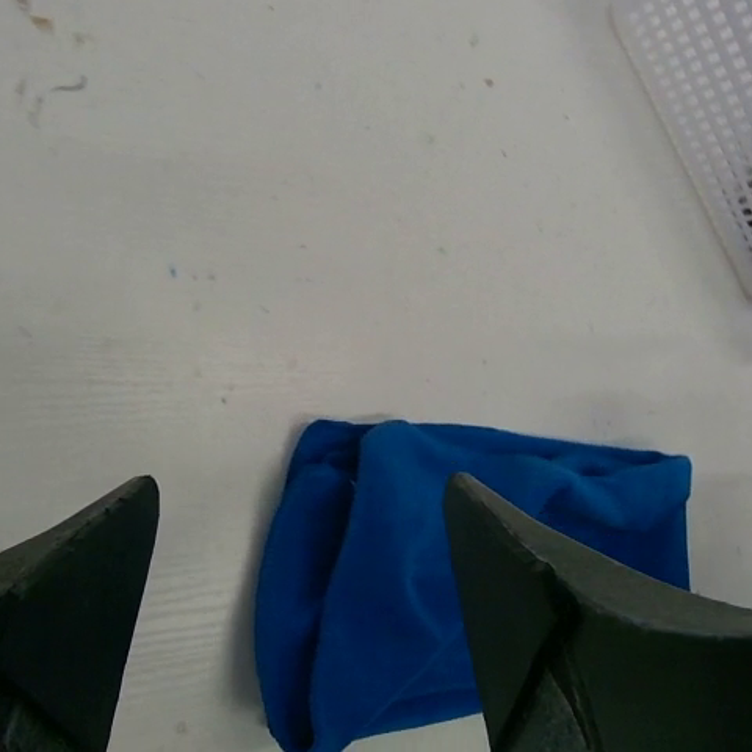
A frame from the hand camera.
Is the gripper currently to the right of the basket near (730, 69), so that it must move left? Yes or no?
Answer: No.
In the left-right direction, how far is the blue towel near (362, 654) from the fingers? No need to be exact.
Answer: Right: 0.02 meters.
depth from camera for the basket
No need to be exact.
Answer: 0.41 meters.
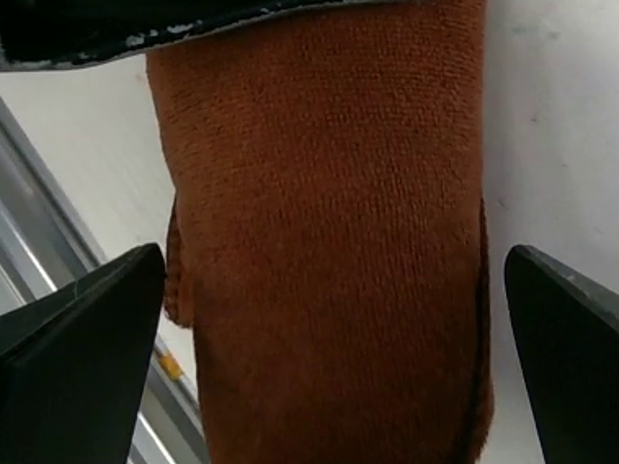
depth from camera for the rust-brown towel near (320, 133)
No need to be exact.
Answer: 0.13 meters.
